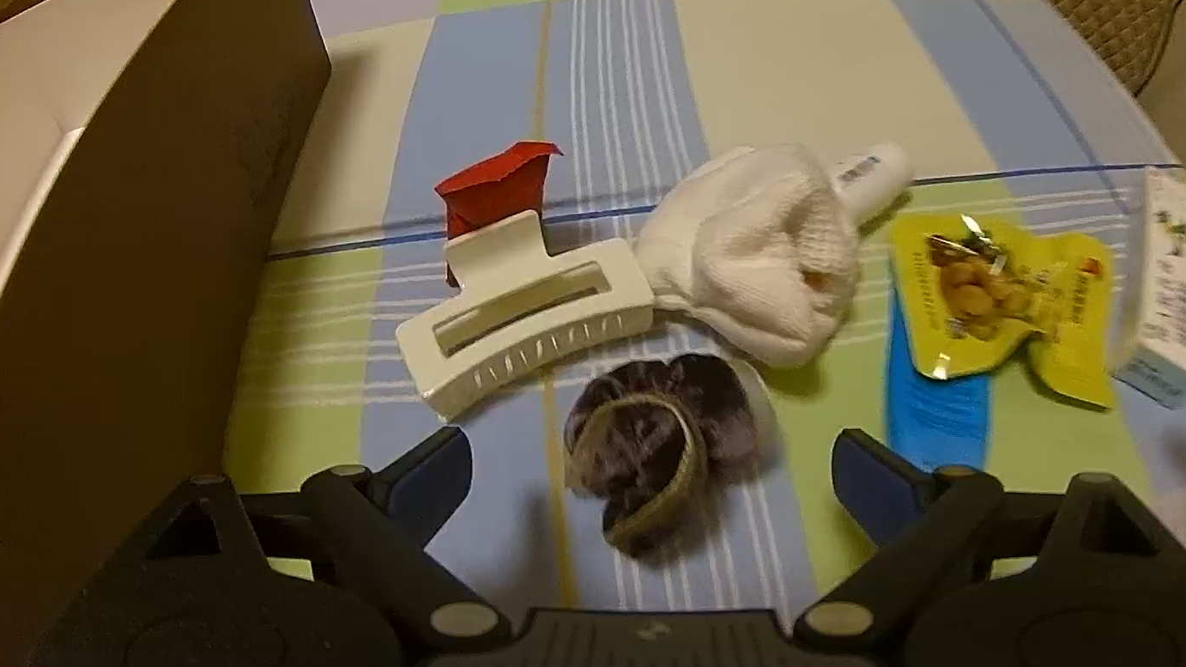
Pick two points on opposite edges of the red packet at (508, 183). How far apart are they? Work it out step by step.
Physical size ≈ 3.7 cm
Opposite edges: (444, 202), (546, 173)
Apparent size = sqrt((546 - 444)^2 + (202 - 173)^2) = 106 px
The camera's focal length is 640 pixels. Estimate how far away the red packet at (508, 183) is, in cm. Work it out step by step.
Depth = focal length * physical size / apparent size = 640 * 3.7 / 106 = 22.3 cm
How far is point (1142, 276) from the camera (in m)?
0.221
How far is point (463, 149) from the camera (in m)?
0.289
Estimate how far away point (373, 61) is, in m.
0.332
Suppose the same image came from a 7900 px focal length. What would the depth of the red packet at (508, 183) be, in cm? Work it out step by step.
Depth = focal length * physical size / apparent size = 7900 * 3.7 / 106 = 275.8 cm
